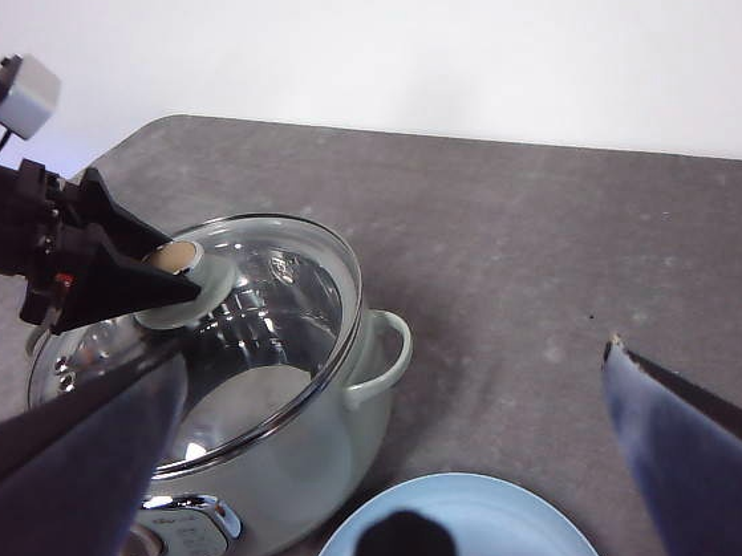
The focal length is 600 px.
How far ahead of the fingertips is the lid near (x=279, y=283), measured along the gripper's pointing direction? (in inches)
13.5 inches
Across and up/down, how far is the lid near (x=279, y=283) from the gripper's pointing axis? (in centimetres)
9.7 centimetres to the left and 14.2 centimetres down
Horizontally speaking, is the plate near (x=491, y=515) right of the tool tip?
Yep
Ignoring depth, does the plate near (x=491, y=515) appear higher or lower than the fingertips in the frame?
Lower
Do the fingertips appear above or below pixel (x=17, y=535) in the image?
Above
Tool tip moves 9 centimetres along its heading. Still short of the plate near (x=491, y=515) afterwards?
Yep
